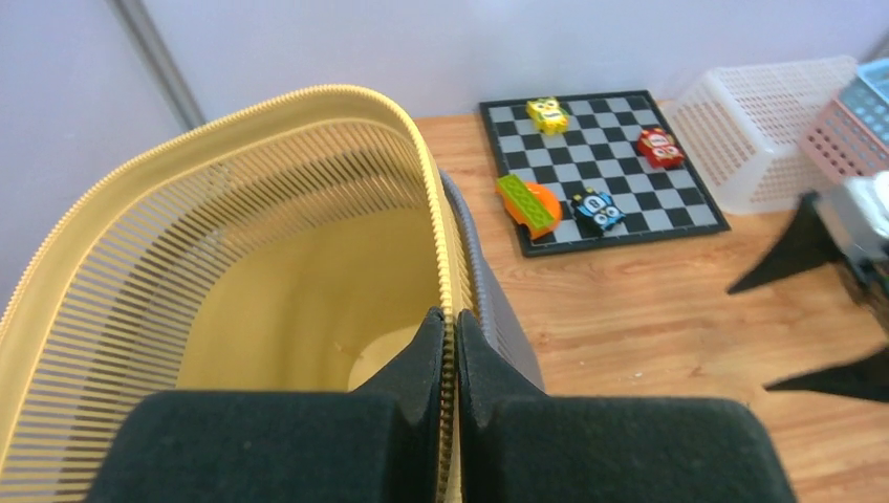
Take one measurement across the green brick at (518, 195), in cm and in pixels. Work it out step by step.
Real span ~ 9.9 cm
Edge pixels: (502, 177), (547, 227)
Span in the image = sqrt((547 - 502)**2 + (227 - 177)**2) = 67 px
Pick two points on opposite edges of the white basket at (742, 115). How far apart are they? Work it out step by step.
Real span ~ 24.4 cm
Edge pixels: (758, 65), (772, 211)
Span in the image = sqrt((772 - 758)**2 + (211 - 65)**2) = 147 px
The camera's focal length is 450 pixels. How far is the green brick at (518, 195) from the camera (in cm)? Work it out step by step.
Depth = focal length * real span / span in the image = 450 * 9.9 / 67 = 66.5 cm
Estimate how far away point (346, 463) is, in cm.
3.1
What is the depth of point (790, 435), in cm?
52.6
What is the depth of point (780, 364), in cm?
57.4
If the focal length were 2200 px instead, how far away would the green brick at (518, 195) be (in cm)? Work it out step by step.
Depth = focal length * real span / span in the image = 2200 * 9.9 / 67 = 325.1 cm
